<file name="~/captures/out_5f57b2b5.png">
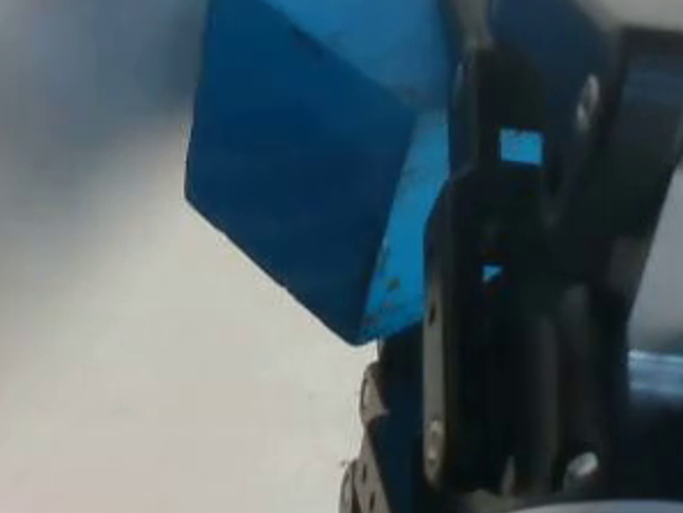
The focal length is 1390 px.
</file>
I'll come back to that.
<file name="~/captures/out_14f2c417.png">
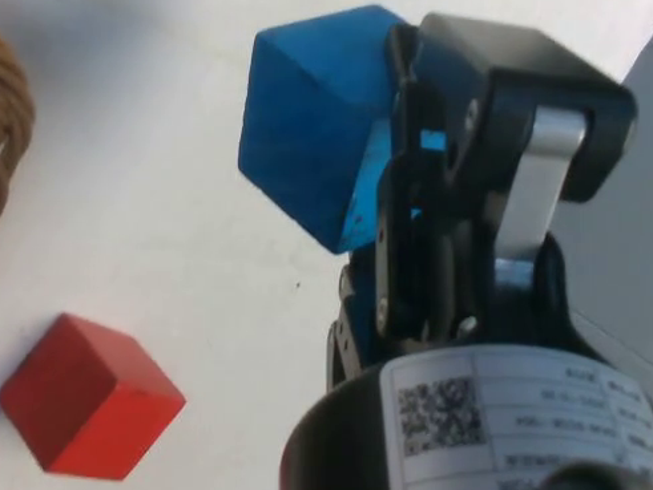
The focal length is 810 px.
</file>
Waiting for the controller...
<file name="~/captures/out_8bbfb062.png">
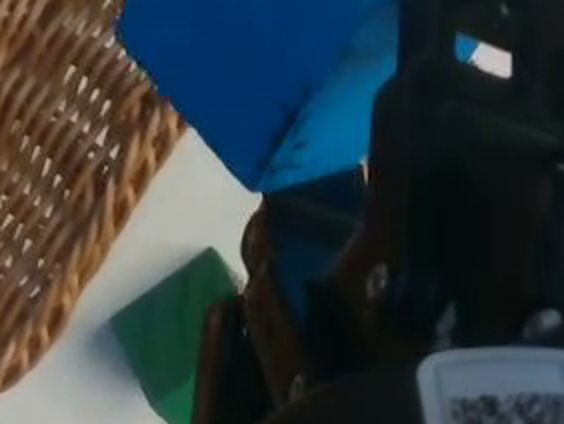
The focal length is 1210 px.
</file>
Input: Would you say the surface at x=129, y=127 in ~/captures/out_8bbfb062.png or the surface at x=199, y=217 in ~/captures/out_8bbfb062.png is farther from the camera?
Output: That would be the surface at x=199, y=217 in ~/captures/out_8bbfb062.png.
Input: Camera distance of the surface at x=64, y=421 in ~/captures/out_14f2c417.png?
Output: 13.1 in.
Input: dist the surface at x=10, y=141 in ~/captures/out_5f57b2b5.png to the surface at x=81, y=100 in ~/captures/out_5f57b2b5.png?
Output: 0.6 in
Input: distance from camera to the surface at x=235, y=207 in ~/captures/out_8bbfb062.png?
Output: It's about 18.1 in away.
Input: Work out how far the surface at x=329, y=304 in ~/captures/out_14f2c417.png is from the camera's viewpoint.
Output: Roughly 19.7 in from the viewpoint.
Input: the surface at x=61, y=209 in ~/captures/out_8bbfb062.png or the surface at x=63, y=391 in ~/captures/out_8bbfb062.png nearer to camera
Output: The surface at x=61, y=209 in ~/captures/out_8bbfb062.png is nearer.
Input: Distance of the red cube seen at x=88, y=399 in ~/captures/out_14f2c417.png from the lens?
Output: About 13.0 in.
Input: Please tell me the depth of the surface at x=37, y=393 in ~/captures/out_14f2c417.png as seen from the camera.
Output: I'd say 13.5 in.
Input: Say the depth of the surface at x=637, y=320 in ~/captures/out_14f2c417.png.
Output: I'd say 49.0 in.
